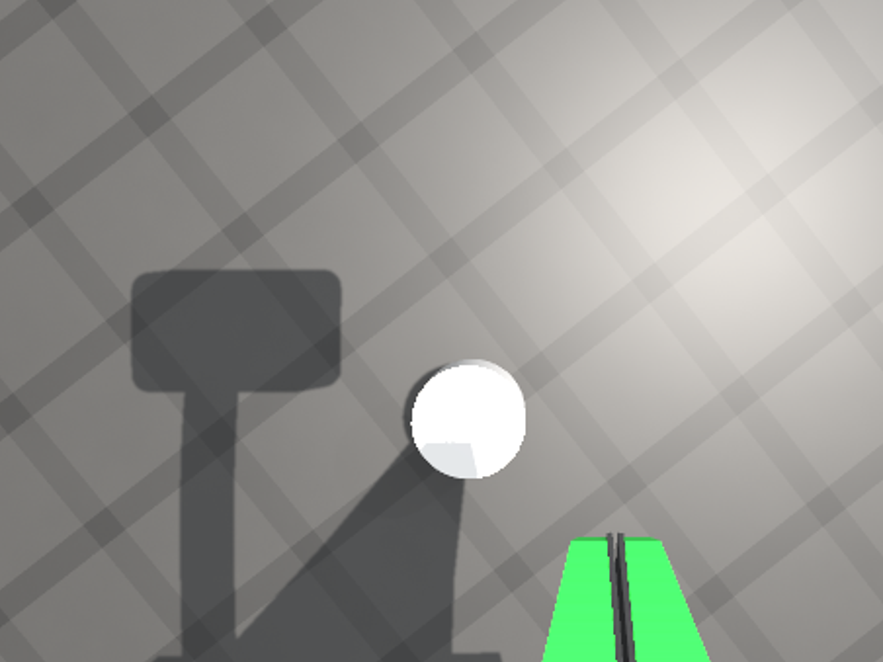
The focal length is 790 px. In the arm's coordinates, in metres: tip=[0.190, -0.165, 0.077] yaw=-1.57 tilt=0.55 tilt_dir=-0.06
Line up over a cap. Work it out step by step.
Cap: at (469, 418)
Where the gripper would land: (565, 402)
Error right in the picture ≈ -0.031 m
Error up in the picture ≈ -0.001 m
Picture right, in the arm's axes = (cos(yaw), sin(yaw)) = (cos(-1.57), sin(-1.57)) = (0.001, -1.000)
Picture up, in the arm's axes = (-sin(yaw), cos(yaw)) = (1.000, 0.001)
Move = error right × picture right + error up × picture up = -0.031 × (0.001, -1.000) + (-0.001) × (1.000, 0.001) = (-0.001, 0.031) m
Goal = tip + move = (0.190, -0.165) + (-0.001, 0.031) = (0.189, -0.134) m
Length of the move = √((-0.001)² + 0.031²) = 0.031 m
Lined up before the move (within 0.02 m)? 0.031 ≥ 0.02, so no
